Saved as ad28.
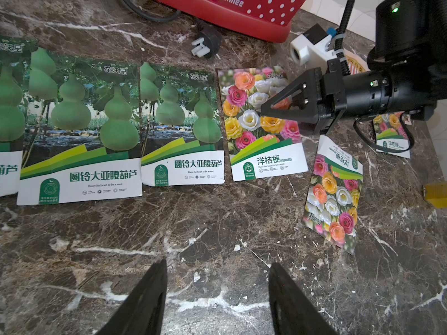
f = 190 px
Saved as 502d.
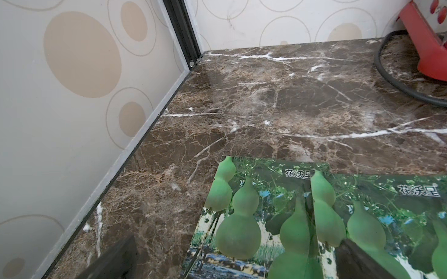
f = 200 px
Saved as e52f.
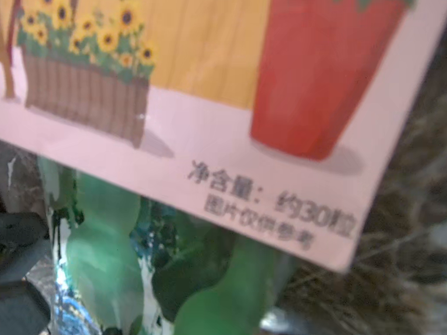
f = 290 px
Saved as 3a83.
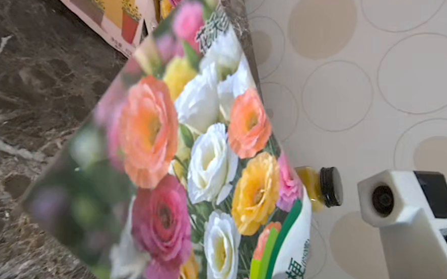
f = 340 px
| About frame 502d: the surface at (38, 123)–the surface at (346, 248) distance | 32 cm |
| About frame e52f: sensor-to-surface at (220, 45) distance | 6 cm |
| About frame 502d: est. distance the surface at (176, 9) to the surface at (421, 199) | 47 cm |
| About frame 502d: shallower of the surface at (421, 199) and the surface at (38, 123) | the surface at (421, 199) |
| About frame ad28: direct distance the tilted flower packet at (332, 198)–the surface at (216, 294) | 25 cm |
